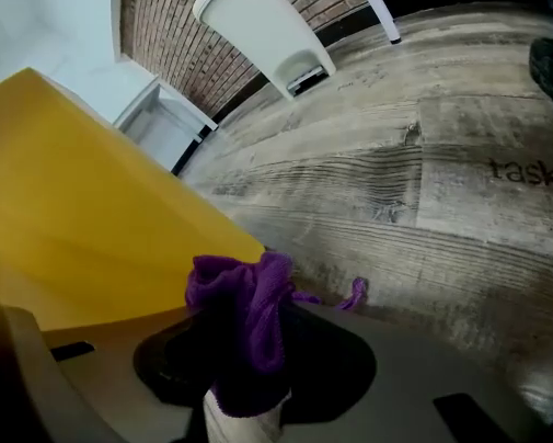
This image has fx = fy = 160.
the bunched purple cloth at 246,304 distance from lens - 9.8 cm
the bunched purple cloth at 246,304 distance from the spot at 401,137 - 23.6 cm
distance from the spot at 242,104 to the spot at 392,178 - 139.4 cm
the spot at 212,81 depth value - 109.0 cm
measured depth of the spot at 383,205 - 14.8 cm
